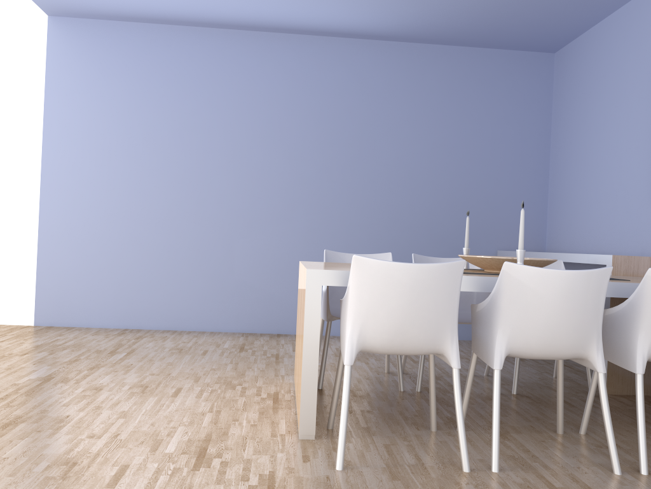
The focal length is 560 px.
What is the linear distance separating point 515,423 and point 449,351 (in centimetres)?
81

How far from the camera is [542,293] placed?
217 cm

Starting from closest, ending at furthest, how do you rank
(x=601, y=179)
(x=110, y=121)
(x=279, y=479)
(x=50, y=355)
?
(x=279, y=479) → (x=50, y=355) → (x=601, y=179) → (x=110, y=121)

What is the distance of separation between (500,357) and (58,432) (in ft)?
6.00

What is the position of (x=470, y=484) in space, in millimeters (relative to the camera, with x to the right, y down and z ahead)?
(516, 849, 2001)

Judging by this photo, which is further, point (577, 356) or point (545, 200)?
point (545, 200)

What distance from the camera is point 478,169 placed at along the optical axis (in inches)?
205

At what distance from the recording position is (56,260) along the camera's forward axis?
492cm

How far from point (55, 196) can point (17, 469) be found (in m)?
3.45

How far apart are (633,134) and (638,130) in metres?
0.06

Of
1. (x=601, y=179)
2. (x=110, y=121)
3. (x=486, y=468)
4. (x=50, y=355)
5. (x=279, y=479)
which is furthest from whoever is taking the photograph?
(x=110, y=121)

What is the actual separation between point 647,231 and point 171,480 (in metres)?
3.40

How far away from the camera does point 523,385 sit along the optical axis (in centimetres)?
353

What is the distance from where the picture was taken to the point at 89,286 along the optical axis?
494 centimetres

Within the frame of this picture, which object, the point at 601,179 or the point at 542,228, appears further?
the point at 542,228

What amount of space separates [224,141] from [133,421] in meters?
3.05

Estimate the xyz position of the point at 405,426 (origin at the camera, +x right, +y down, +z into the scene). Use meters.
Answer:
(0.37, 0.84, 2.61)

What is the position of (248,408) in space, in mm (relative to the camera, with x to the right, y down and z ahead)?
(-378, 808, 2783)

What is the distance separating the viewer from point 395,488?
1941mm

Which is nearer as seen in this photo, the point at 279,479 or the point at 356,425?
the point at 279,479

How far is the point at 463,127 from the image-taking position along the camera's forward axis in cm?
519

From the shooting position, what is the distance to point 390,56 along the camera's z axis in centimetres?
513

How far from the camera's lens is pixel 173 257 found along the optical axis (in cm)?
500
